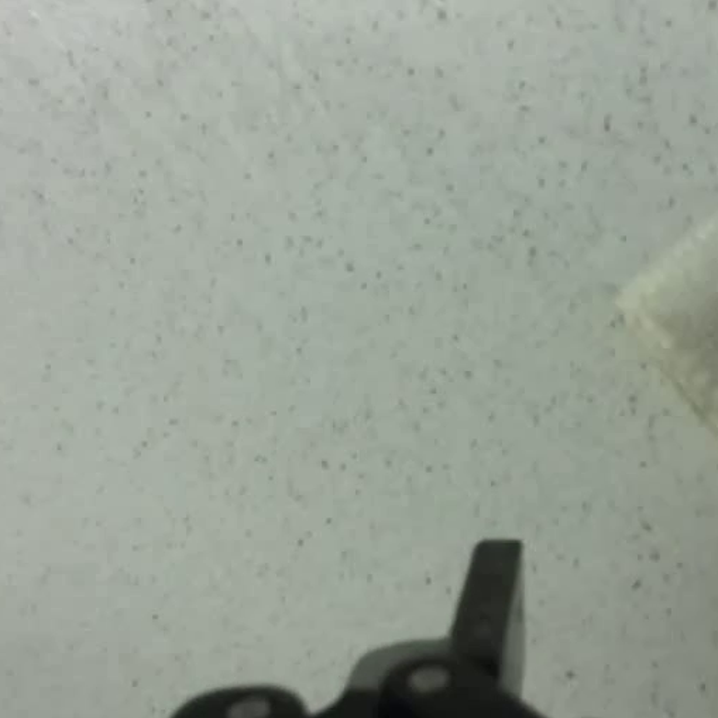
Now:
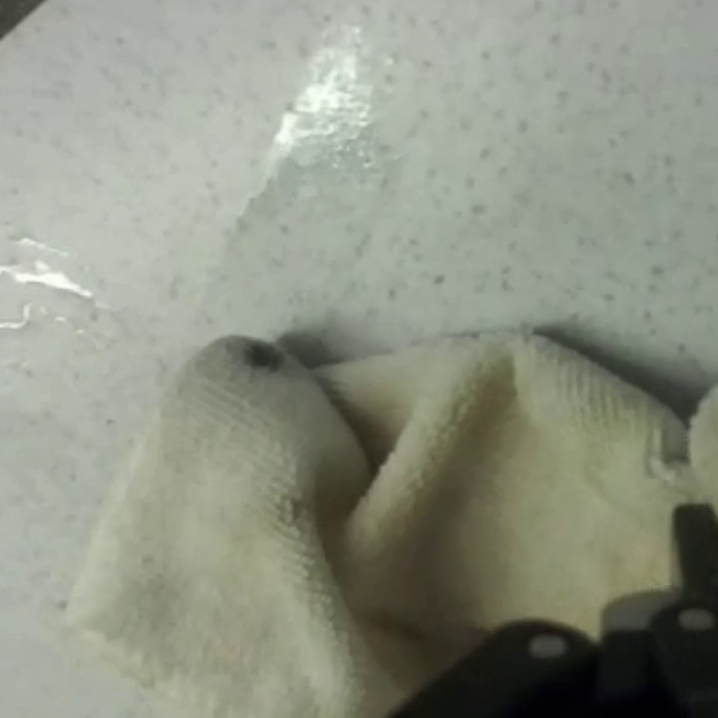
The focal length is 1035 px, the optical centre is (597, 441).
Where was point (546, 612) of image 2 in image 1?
out of view
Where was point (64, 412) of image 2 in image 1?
[464, 77]
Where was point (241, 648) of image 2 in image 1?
out of view
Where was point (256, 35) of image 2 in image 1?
out of view
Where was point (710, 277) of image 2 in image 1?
out of view
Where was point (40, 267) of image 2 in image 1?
out of view
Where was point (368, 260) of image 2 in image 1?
out of view
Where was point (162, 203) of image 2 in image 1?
out of view
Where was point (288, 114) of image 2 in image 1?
out of view
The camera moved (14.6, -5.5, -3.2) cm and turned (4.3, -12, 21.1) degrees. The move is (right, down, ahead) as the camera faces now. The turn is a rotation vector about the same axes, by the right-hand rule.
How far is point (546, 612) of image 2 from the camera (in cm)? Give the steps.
Same point in image 1: out of view, so can't triangulate
Depth ≈ 22.2 cm
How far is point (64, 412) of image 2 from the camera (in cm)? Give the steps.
Same point in image 1: (464, 77)
Lens distortion: small
Without the rotation = (464, 77) rotated by (-4.3, 12, -21.1) degrees = (574, 196)
Disparity in x = 574 - 64 = 510 px
Pixels from centre = 574 - 597 = -23 px
Depth = (focal length * move right - pixels from centre * move ahead) / disparity = (1035 * 14.6 - (-23) * (-3.2)) / 510 = (15111 - 73.6) / 510 = 15037.4 / 510 = 29.5 cm
